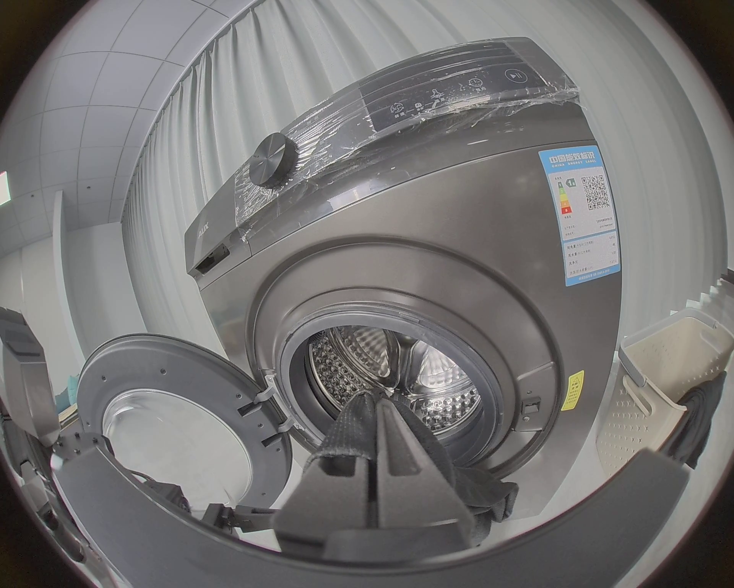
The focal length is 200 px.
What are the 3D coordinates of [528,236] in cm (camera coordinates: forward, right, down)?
(12.8, 12.7, -4.5)

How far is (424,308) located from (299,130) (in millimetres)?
225

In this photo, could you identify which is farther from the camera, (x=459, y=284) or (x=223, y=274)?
(x=223, y=274)

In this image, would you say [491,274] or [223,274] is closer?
[491,274]

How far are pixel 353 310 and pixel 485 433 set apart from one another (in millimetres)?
230

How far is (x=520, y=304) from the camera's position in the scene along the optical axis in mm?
149

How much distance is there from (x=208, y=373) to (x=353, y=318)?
0.262 m

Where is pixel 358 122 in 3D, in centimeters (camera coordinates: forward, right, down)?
(14.1, -0.9, -14.9)

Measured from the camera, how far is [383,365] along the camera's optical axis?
58.4 cm

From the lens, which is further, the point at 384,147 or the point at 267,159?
the point at 267,159

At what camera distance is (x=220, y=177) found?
83.4cm

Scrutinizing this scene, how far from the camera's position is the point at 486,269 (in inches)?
5.93

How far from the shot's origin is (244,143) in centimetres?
75.2

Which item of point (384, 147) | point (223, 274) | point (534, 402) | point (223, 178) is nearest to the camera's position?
point (384, 147)

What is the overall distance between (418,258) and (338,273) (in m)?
0.085

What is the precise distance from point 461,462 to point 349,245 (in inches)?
13.23

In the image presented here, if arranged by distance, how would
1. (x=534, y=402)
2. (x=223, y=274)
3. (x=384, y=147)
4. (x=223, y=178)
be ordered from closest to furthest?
1. (x=384, y=147)
2. (x=534, y=402)
3. (x=223, y=274)
4. (x=223, y=178)

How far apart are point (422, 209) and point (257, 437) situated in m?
0.427

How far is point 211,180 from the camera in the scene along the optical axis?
0.861 meters

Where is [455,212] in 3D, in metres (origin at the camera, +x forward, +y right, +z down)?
(0.144, 0.068, -0.064)

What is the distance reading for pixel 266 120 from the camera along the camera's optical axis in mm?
699

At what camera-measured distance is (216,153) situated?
2.667 feet

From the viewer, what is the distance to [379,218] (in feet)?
0.545
